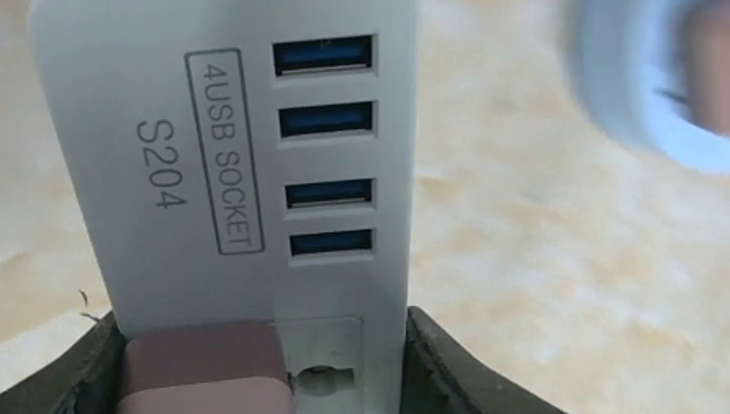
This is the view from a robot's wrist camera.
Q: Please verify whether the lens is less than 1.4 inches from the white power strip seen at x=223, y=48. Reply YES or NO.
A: NO
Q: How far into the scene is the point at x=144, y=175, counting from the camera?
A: 3.7 inches
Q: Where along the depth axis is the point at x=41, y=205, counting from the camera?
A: 7.6 inches
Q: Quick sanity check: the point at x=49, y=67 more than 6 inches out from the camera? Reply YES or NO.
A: NO
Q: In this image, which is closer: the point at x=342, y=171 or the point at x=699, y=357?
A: the point at x=342, y=171
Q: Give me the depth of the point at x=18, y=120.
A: 7.2 inches
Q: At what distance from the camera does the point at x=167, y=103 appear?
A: 3.5 inches
